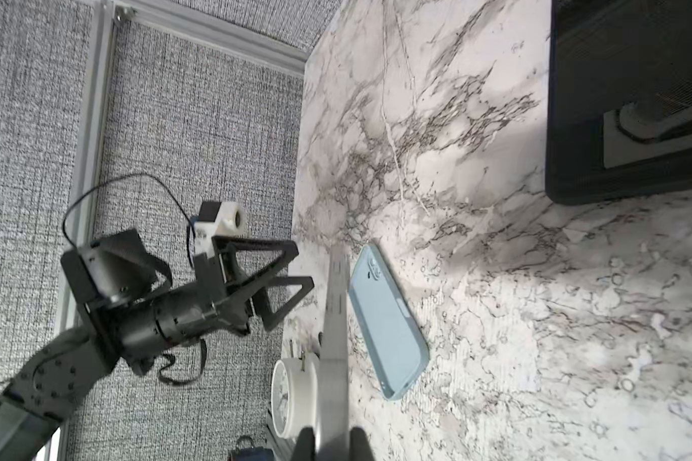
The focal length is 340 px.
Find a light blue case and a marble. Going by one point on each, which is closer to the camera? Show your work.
Light blue case: pixel (390, 330), depth ≈ 34.4 cm
Marble: pixel (608, 426), depth ≈ 16.6 cm
Depths: 16.6 < 34.4
Closer to the camera: marble
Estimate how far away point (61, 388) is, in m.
0.313
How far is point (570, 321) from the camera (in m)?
0.187
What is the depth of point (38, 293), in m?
0.599
